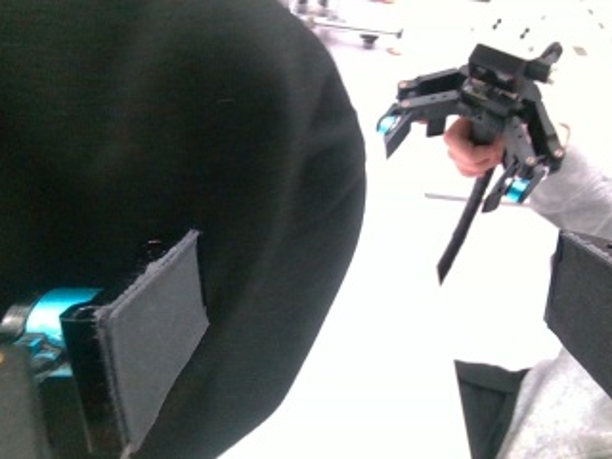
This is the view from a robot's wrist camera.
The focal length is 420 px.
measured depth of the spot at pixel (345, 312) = 479 mm.
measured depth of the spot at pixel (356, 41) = 1972 mm.
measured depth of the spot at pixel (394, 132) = 332 mm.
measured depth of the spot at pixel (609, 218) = 407 mm.
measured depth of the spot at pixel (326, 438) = 395 mm.
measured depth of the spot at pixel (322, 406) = 413 mm.
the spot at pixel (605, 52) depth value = 2190 mm.
